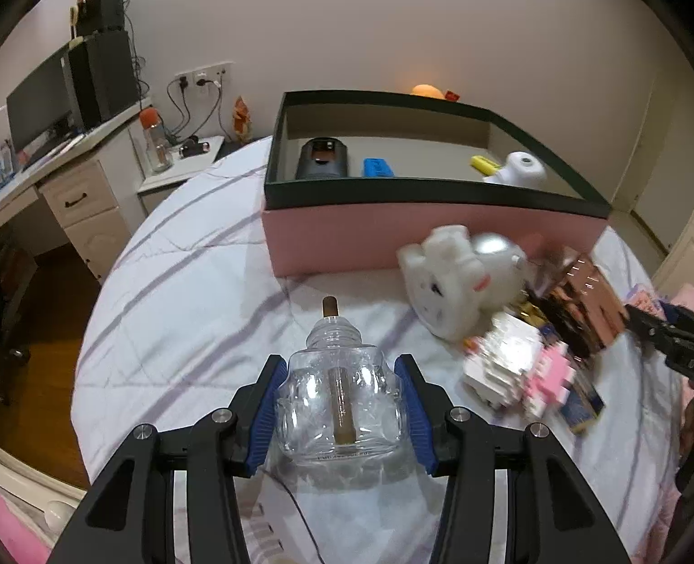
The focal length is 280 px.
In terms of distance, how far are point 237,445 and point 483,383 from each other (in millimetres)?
97

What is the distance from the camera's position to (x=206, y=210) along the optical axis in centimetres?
19.2

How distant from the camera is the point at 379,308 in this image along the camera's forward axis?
14.2 cm

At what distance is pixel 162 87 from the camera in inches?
29.74

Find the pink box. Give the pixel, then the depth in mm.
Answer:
[390,236], 143 mm

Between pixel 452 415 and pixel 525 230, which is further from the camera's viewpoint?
pixel 525 230

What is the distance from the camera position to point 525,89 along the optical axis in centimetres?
104.8

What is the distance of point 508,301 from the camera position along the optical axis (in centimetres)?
12.4

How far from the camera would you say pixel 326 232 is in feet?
0.447

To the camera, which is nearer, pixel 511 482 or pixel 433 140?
pixel 511 482

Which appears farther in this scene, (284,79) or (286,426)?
(284,79)

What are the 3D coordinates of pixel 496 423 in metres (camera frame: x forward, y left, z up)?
(0.102, -0.069, -0.064)

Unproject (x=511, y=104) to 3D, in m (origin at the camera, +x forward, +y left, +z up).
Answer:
(1.130, -0.931, 1.002)

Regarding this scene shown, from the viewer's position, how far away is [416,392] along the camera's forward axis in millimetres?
86

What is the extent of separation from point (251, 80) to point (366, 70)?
1.591ft

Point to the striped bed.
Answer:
(186,282)

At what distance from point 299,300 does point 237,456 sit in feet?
0.300

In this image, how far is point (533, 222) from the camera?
0.486 ft

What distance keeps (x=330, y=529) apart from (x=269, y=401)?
5.6 cm
